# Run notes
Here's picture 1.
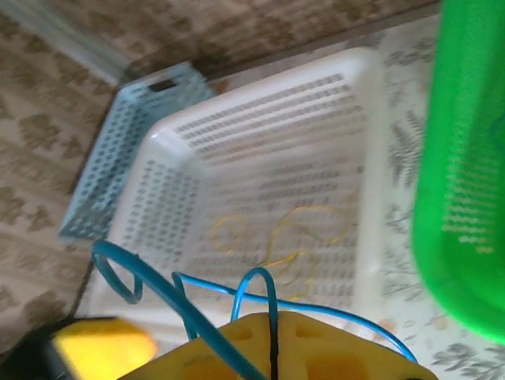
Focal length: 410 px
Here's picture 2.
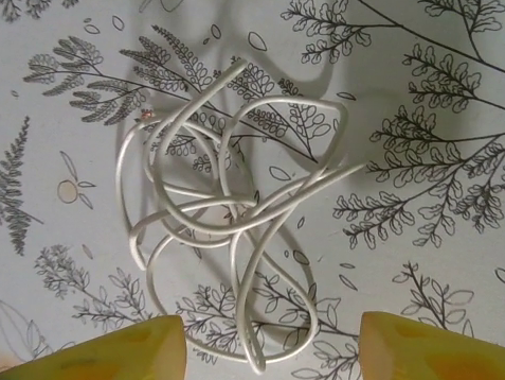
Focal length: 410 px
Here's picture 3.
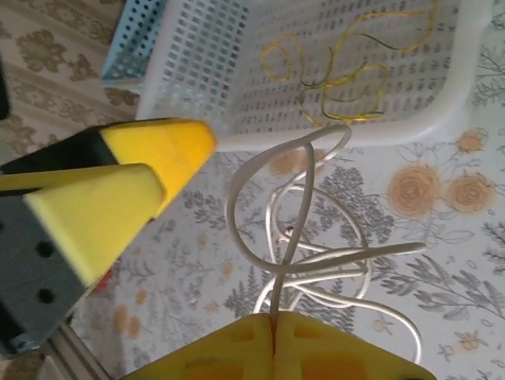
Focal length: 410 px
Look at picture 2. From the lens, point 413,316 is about 10.4 cm away.
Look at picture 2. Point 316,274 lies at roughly 11.2 cm from the camera.
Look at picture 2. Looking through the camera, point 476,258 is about 9.7 cm away.
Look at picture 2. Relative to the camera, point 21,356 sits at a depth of 15.6 cm.
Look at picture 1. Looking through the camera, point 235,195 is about 54.5 cm away.
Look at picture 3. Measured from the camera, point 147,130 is 21.8 cm away.
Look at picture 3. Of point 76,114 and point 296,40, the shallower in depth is point 296,40.
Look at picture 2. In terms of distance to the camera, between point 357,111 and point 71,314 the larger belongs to point 71,314.
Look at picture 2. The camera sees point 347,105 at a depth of 10.6 cm.
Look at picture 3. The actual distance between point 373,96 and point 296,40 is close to 13.6 cm.
